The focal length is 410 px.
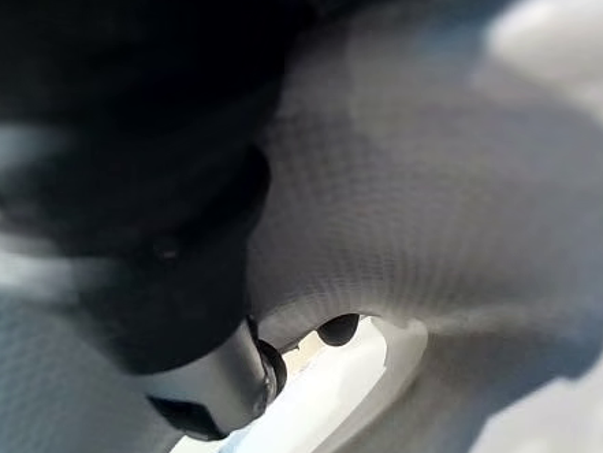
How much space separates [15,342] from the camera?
6.3cm

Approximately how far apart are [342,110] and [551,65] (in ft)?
0.106

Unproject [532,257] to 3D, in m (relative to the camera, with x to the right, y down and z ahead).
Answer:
(0.053, 0.007, 0.093)

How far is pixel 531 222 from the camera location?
0.277 feet

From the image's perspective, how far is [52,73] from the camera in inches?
1.63

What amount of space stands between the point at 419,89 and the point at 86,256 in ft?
0.180

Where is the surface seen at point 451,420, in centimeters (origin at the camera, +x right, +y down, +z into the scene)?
(4.8, 6.2, 12.6)

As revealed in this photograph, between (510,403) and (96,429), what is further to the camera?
(510,403)

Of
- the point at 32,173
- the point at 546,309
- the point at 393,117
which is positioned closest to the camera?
the point at 32,173

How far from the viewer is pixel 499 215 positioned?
0.084m

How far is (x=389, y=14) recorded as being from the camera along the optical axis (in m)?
0.062

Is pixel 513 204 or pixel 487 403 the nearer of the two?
pixel 513 204

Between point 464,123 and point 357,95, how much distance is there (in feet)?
0.063

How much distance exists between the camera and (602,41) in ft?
0.192

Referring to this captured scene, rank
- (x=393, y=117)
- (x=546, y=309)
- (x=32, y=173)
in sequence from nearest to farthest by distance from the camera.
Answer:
(x=32, y=173), (x=393, y=117), (x=546, y=309)

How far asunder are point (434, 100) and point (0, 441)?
0.293 ft

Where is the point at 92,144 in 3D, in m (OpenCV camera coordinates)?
(-0.023, -0.009, 0.046)

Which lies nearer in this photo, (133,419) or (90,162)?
(90,162)

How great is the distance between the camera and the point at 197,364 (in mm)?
67

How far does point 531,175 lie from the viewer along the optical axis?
0.076m

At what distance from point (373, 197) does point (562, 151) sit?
3.4 centimetres

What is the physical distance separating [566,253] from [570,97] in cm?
3.9

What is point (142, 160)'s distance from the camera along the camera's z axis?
4.9 centimetres
